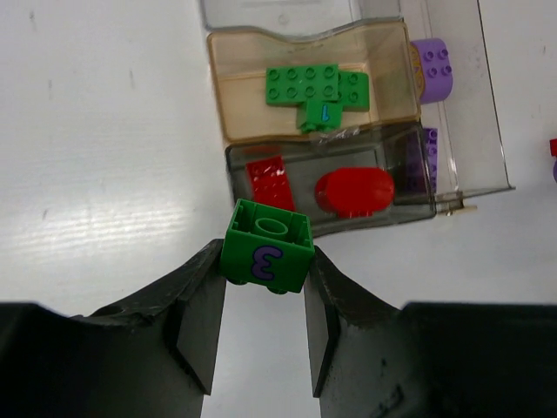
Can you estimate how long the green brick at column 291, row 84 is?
63 mm
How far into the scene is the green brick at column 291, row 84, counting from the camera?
296 mm
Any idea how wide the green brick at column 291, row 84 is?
31 mm
